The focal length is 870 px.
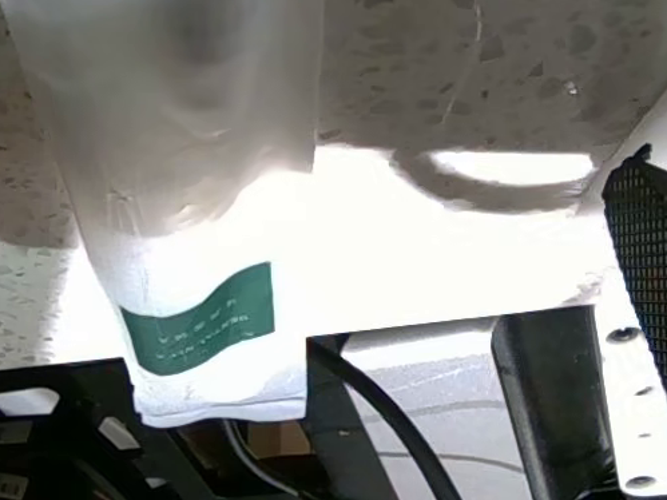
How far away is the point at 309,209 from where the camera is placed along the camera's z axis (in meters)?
0.142

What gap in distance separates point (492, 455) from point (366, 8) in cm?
24.9

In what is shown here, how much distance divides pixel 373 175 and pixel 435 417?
187 millimetres

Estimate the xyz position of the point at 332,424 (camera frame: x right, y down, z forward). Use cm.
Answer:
(-0.2, 6.5, 32.9)

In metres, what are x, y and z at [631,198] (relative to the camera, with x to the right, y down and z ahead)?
(0.039, -0.007, 0.120)

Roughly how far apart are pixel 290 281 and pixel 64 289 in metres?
0.045

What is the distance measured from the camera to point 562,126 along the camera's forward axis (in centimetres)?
12.7

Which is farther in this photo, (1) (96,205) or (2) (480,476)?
(2) (480,476)

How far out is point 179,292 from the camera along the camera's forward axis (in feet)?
0.451

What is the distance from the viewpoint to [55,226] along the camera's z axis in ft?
0.477

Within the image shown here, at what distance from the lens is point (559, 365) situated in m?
0.314

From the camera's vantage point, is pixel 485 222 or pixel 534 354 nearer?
pixel 485 222

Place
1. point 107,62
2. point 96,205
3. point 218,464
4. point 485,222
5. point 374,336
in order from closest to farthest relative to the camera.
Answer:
point 107,62
point 96,205
point 485,222
point 374,336
point 218,464

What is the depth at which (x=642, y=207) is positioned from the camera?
0.381ft

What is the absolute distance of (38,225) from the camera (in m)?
0.145

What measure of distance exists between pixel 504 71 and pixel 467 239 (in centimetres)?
4.4

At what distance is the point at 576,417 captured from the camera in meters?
0.340

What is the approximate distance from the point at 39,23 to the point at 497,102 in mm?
62

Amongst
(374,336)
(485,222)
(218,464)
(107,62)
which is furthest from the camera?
(218,464)

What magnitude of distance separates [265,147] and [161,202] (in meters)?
0.016

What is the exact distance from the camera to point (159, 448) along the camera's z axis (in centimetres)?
35.4

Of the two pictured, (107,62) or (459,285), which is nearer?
(107,62)

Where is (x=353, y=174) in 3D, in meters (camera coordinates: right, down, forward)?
(0.002, -0.012, 0.135)
